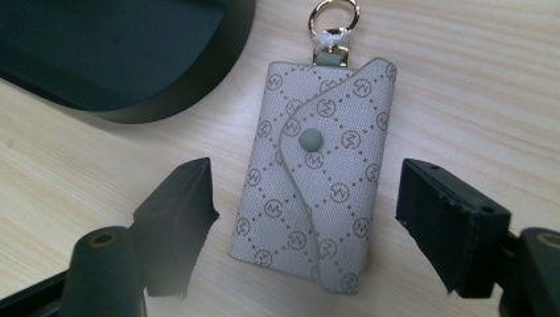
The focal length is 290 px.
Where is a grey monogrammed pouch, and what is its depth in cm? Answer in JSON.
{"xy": [301, 225], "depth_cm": 13.1}
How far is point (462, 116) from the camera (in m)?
0.144
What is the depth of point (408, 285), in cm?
14.0
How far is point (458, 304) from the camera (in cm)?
13.3
